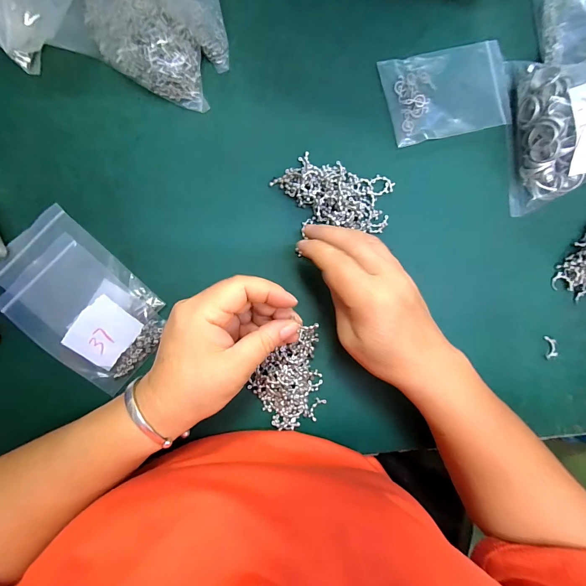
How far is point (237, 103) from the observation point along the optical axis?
0.913 ft

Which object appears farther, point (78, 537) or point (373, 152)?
point (373, 152)

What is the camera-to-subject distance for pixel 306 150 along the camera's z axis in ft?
0.932

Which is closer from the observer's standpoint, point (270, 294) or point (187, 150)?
point (270, 294)

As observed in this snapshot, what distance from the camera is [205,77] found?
27.7cm

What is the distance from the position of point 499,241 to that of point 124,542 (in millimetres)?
375

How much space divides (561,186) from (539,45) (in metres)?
0.145

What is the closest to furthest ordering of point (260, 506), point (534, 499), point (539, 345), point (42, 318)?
point (260, 506) → point (534, 499) → point (42, 318) → point (539, 345)

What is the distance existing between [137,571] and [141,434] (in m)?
0.064

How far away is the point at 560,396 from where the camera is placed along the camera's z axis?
318 millimetres

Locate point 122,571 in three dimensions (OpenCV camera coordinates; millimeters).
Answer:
(-82, 135, 150)

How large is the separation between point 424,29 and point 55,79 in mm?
332

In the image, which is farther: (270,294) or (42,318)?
(42,318)

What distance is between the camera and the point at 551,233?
31.0cm

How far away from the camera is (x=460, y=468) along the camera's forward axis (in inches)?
9.51

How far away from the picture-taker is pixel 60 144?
0.261m

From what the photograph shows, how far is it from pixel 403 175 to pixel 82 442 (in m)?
0.325

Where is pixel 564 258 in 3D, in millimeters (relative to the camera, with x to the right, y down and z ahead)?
(274, -34, 314)

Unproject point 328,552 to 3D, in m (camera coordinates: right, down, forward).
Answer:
(0.020, 0.145, 0.174)

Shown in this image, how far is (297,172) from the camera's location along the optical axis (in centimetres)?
27.8

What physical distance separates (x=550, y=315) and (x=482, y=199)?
5.39 inches

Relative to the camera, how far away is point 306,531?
0.183m

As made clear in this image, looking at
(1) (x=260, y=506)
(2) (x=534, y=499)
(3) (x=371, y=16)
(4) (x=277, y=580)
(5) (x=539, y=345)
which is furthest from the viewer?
(5) (x=539, y=345)
